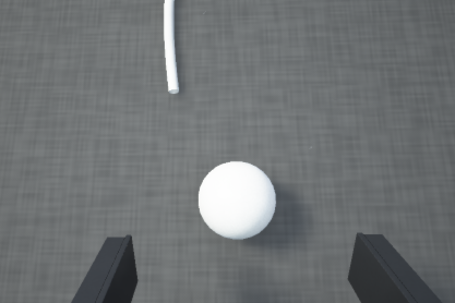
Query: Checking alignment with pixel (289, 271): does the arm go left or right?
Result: right
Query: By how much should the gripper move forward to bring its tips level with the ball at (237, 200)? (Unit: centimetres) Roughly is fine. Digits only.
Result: 3
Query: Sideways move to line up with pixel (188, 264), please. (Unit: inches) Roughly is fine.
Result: left by 1
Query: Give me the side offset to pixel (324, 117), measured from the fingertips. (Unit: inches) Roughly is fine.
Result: right by 2
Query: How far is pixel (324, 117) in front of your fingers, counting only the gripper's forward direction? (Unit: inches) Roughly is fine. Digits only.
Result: 4
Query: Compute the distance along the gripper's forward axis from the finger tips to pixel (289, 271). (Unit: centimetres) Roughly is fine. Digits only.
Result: 4
